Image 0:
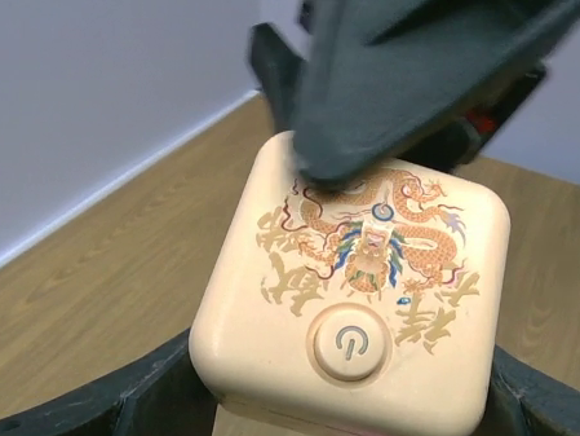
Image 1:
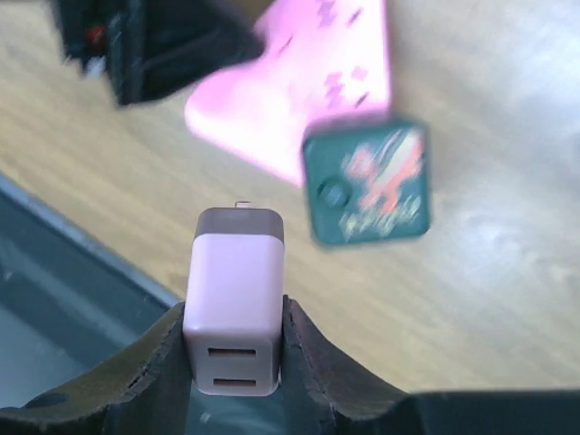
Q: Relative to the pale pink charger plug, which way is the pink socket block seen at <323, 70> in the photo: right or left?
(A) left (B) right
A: B
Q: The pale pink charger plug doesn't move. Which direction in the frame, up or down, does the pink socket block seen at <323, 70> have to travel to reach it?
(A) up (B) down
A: B
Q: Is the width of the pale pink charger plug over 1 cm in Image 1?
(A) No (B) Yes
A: B
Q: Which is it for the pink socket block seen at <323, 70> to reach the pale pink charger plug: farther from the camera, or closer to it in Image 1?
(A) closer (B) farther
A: A
